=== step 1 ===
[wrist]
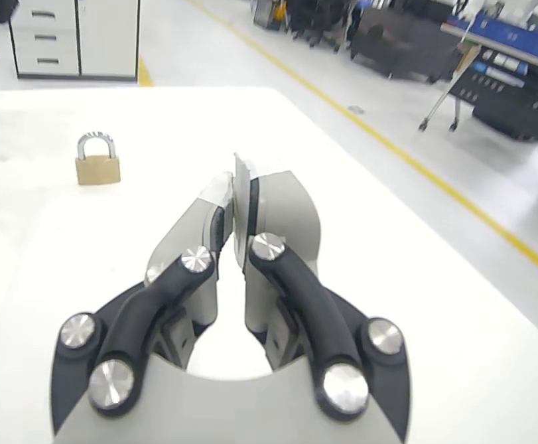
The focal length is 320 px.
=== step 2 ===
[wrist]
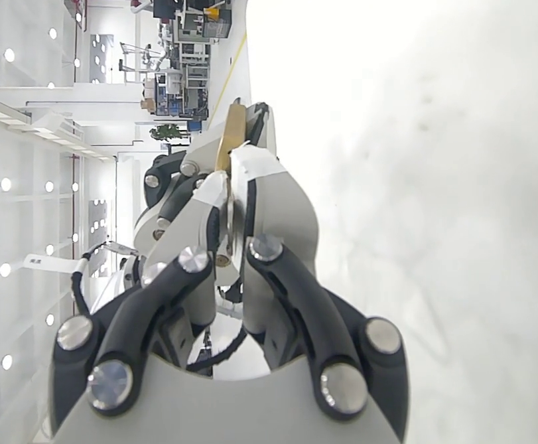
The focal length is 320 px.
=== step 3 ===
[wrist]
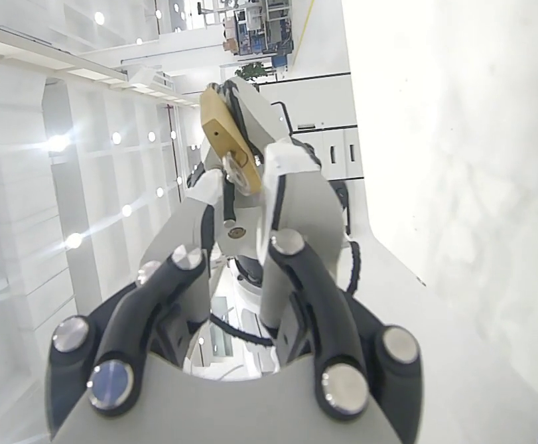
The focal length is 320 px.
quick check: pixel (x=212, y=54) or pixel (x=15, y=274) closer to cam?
pixel (x=15, y=274)
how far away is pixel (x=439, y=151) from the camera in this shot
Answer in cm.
about 33.1 cm
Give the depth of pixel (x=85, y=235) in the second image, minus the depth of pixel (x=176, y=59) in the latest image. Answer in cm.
112.0 cm
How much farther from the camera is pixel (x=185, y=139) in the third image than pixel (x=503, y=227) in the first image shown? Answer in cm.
407.7 cm
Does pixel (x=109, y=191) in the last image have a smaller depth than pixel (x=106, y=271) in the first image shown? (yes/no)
no
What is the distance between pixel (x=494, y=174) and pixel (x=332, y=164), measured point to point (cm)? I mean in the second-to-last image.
about 16.6 cm
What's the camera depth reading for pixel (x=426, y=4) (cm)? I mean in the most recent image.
about 29.5 cm
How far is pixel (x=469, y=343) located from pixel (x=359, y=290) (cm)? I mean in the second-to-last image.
about 11.1 cm
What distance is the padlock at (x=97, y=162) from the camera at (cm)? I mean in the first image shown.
about 31.1 cm
